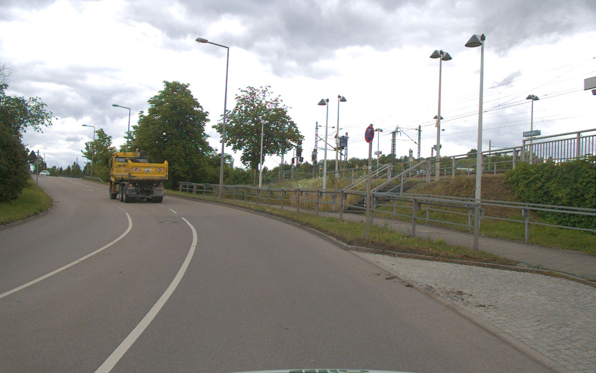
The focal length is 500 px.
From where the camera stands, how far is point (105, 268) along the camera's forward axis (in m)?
9.31

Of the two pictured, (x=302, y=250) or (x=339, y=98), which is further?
(x=339, y=98)

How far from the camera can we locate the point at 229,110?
137 ft

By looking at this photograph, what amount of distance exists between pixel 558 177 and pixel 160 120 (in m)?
42.3

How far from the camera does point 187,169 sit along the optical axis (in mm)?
53294

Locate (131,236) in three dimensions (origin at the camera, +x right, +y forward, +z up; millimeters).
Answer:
(-5097, 14915, -1493)

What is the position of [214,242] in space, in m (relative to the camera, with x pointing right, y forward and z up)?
(-2.36, 13.31, -1.50)

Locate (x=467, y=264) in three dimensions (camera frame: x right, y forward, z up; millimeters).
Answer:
(3326, 10093, -1542)

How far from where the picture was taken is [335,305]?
6.52 m

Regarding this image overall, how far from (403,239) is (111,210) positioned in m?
18.7

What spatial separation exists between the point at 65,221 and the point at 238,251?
11.4m

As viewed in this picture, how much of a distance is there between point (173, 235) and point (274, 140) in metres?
27.3

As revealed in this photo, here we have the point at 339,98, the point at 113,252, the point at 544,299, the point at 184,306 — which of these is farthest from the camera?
the point at 339,98

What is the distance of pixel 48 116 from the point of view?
5167cm

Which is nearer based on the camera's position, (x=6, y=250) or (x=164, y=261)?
(x=164, y=261)

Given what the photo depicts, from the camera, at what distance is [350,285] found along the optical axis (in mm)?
7972

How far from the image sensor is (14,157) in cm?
2199

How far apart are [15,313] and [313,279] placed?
14.2 ft

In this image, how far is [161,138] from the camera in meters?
53.1

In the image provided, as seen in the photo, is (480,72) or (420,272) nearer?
(420,272)

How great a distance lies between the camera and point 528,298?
276 inches

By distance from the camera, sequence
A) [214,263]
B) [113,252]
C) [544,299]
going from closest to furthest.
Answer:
1. [544,299]
2. [214,263]
3. [113,252]

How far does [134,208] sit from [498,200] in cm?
1901
